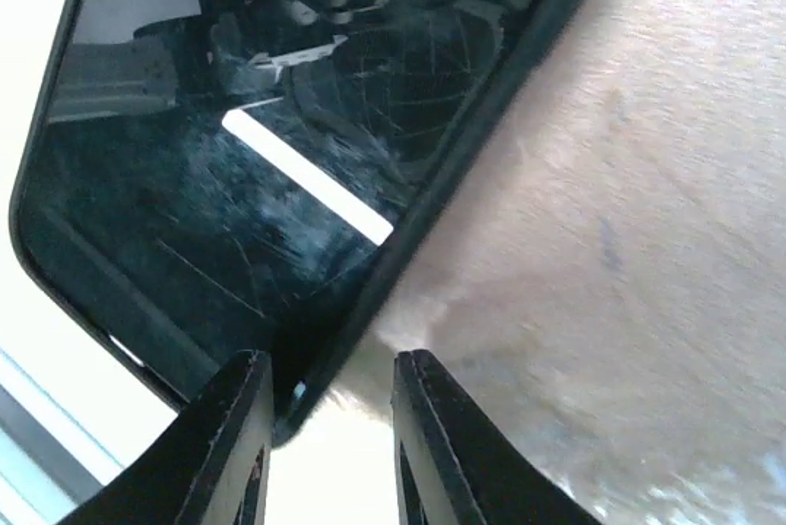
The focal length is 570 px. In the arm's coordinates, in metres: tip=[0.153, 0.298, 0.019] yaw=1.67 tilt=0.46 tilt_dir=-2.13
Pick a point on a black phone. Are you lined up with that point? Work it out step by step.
Black phone: pixel (306, 24)
Spot straight below the gripper: (353, 356)
Gap right in the picture ≈ -0.010 m
Gap up in the picture ≈ 0.059 m
Picture right, in the arm's axes = (cos(yaw), sin(yaw)) = (cos(1.67), sin(1.67)) = (-0.099, 0.995)
Picture up, in the arm's axes = (-sin(yaw), cos(yaw)) = (-0.995, -0.099)
Move = gap right × picture right + gap up × picture up = -0.010 × (-0.099, 0.995) + 0.059 × (-0.995, -0.099) = (-0.058, -0.016) m
New position = tip + move = (0.153, 0.298) + (-0.058, -0.016) = (0.095, 0.282) m
Distance to move = √((-0.058)² + (-0.016)²) = 0.060 m
Lined up (within 0.02 m)? 0.060 ≥ 0.02, so no
